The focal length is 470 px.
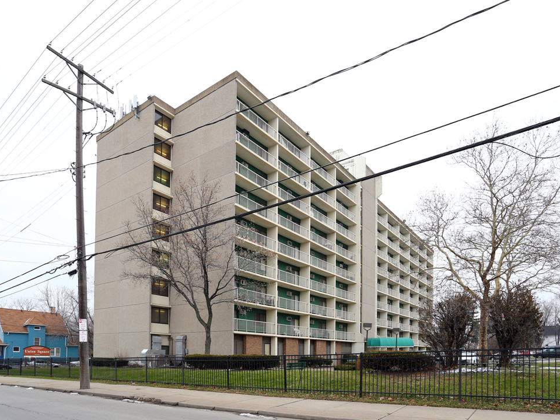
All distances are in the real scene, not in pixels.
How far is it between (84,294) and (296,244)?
24.9 m

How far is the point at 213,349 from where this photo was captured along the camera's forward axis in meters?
31.9

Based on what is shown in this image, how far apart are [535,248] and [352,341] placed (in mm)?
27260

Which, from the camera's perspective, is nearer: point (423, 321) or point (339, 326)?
point (423, 321)

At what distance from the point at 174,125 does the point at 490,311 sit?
88.1 ft

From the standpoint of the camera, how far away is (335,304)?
47053mm

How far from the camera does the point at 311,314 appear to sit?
41.0 m

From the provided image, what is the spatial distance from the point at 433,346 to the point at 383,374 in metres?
6.00

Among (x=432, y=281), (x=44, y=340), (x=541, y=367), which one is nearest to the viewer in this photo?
(x=541, y=367)

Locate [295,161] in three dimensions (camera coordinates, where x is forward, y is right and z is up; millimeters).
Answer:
(42443, 1379, 4359)

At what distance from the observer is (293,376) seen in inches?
645

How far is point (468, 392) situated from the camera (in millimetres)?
13161

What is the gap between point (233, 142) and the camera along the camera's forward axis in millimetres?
33269

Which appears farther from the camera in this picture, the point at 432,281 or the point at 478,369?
the point at 432,281

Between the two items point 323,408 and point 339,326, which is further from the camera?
point 339,326

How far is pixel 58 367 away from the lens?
27437 millimetres

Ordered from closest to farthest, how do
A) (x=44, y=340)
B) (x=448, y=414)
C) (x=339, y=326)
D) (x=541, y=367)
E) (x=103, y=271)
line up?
(x=448, y=414)
(x=541, y=367)
(x=103, y=271)
(x=339, y=326)
(x=44, y=340)

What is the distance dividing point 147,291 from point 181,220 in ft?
24.1

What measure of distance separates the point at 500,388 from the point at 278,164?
27.0m

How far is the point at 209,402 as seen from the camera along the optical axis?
14.2 metres

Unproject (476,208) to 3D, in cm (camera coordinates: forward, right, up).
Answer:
(2678, 1106, 8)

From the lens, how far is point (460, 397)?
40.7 feet

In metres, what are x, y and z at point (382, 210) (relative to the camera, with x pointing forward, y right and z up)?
(65.05, 14.10, -0.03)
